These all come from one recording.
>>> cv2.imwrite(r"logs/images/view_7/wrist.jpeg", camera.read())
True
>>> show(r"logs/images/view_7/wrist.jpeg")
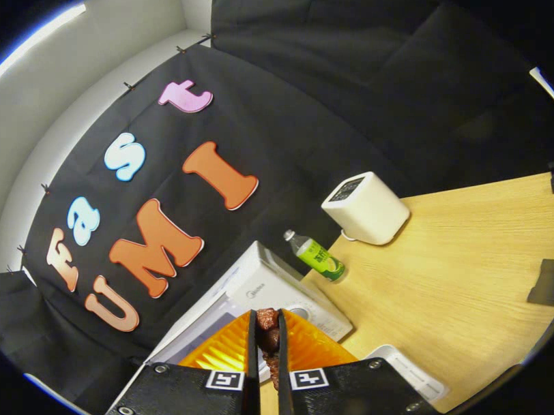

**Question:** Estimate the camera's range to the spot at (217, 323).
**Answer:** About 31.6 centimetres

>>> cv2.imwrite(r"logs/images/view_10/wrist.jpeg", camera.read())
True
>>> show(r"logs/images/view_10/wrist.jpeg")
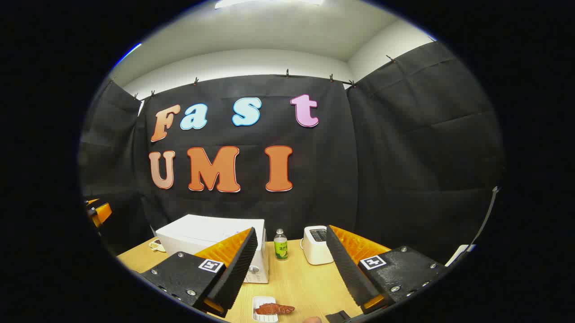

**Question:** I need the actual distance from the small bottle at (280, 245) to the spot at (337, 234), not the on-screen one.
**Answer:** About 53.6 centimetres

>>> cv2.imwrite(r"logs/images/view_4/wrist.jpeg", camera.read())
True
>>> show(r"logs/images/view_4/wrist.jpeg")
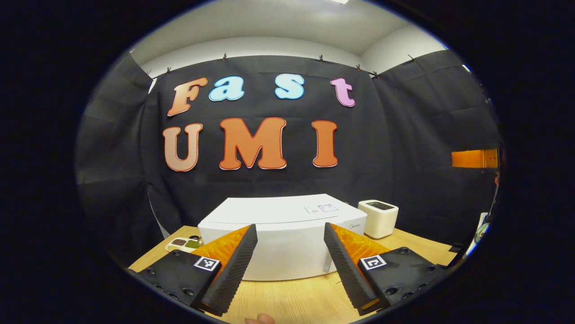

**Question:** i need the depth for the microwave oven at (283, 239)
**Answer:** About 27.5 centimetres

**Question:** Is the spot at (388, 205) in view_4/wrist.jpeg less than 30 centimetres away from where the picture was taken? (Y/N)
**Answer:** N

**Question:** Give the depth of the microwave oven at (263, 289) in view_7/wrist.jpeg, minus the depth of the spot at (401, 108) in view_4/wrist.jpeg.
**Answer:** -45.9 centimetres

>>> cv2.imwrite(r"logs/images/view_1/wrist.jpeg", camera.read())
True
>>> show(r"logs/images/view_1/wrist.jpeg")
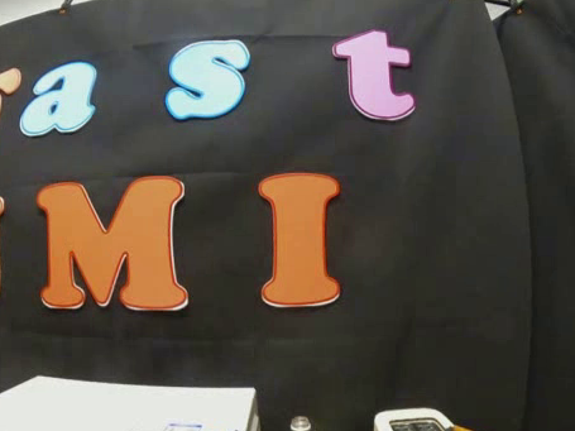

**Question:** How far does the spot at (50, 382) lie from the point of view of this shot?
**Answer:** About 58.8 centimetres

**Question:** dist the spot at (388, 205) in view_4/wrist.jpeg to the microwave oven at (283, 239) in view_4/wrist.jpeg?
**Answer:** About 53.8 centimetres

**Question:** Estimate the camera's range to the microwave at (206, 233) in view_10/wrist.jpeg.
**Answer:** About 42.2 centimetres

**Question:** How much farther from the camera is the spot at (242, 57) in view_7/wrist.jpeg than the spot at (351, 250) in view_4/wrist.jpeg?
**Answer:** 78.7 centimetres

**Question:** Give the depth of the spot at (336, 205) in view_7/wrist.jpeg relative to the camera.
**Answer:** About 51.9 centimetres

